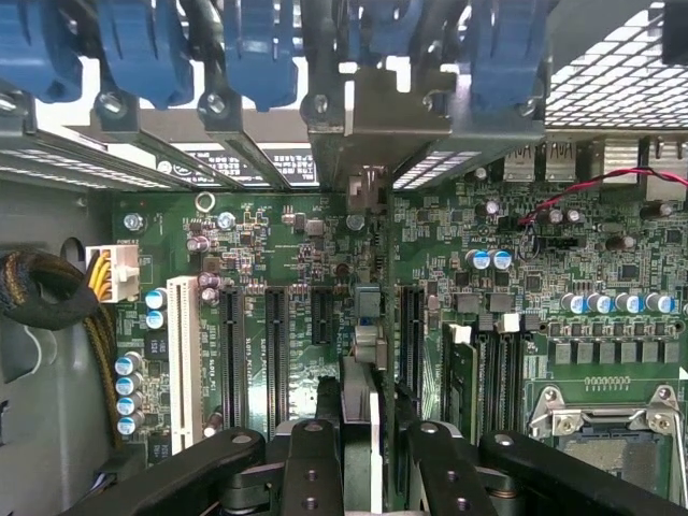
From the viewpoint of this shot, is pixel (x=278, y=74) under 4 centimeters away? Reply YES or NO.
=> NO
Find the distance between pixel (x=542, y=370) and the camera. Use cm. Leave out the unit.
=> 19.9
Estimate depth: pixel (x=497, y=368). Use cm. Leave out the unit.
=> 19.6
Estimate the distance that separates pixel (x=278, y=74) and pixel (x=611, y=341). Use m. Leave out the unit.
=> 0.199
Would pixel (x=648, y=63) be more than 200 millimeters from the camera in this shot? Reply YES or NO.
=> NO
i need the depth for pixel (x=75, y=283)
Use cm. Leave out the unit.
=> 15.7
